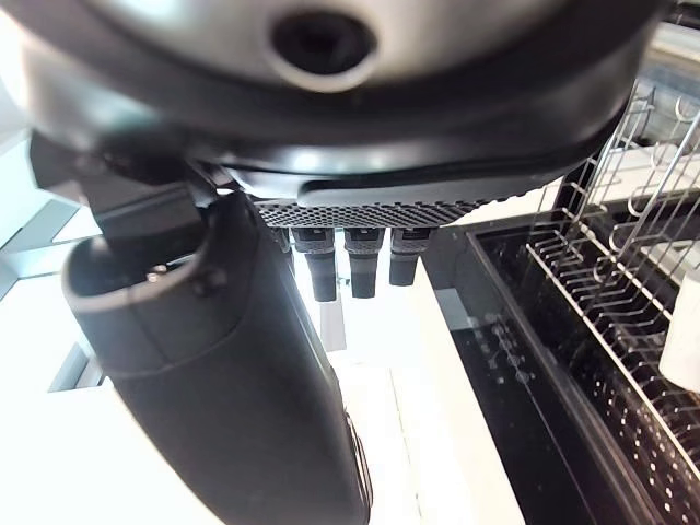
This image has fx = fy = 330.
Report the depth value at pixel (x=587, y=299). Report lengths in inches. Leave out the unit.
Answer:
19.1
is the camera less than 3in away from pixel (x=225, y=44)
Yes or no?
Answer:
Yes
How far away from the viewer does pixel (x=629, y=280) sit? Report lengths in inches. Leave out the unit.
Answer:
19.1
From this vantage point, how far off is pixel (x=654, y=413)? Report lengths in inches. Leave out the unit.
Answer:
14.7
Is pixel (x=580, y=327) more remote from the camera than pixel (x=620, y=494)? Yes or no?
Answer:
Yes
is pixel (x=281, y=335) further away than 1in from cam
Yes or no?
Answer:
Yes
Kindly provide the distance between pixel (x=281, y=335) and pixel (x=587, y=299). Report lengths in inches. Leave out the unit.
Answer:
22.0
